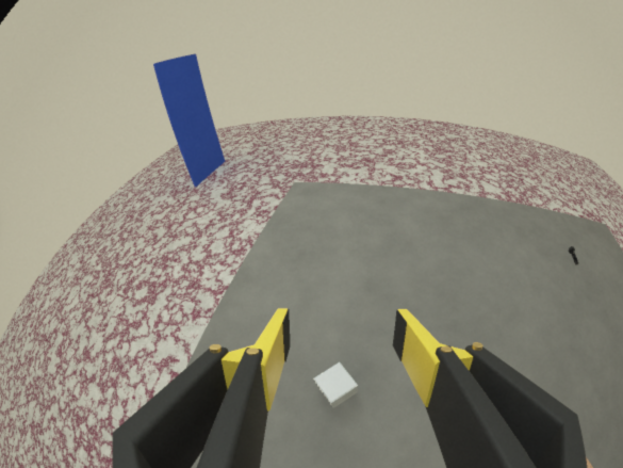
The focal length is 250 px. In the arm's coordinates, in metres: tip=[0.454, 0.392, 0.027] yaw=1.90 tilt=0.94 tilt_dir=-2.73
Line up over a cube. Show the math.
Cube: at (337, 385)
Where the gripper would land if lowered vertically: (347, 377)
Offset right in the picture ≈ -0.010 m
Offset up in the picture ≈ -0.007 m
Picture right, in the arm's axes = (cos(yaw), sin(yaw)) = (cos(1.90), sin(1.90)) = (-0.323, 0.946)
Picture up, in the arm's axes = (-sin(yaw), cos(yaw)) = (-0.946, -0.323)
Move = offset right · picture right + offset up · picture up = -0.010 · (-0.323, 0.946) + (-0.007) · (-0.946, -0.323) = (0.010, -0.007) m
Target = tip + move = (0.454, 0.392) + (0.010, -0.007) = (0.464, 0.385) m
Distance to move = √(0.010² + (-0.007)²) = 0.012 m
Lined up before moving (within 0.02 m)? 0.012 < 0.02, so yes
